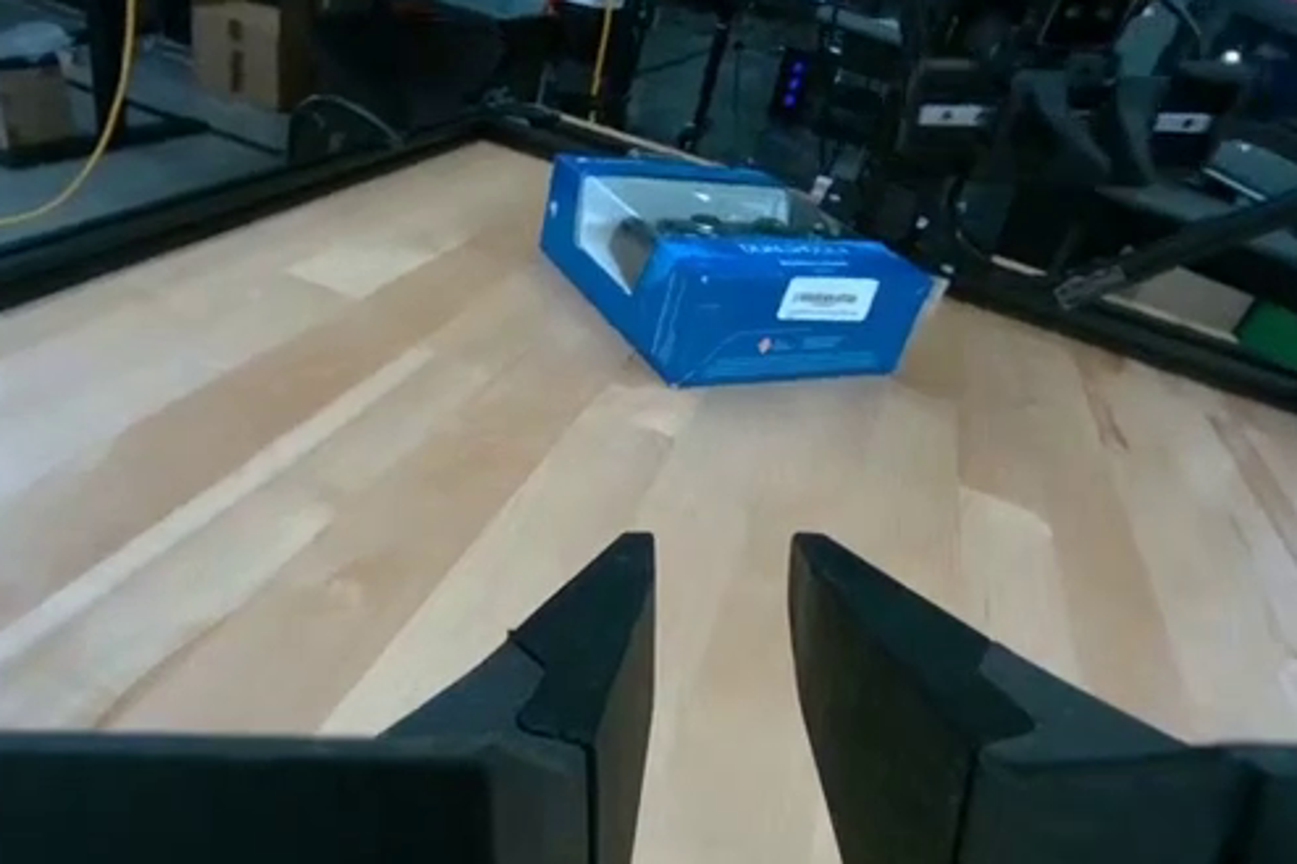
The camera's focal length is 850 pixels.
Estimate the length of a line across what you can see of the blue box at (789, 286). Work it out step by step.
True span ≈ 24.1 cm
Edge pixels: (550, 258), (931, 303)
Apparent span = √((931 - 550)² + (303 - 258)²) = 384 px
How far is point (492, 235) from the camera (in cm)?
58.1
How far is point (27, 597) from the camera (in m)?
0.256
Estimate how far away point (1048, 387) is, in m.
0.597
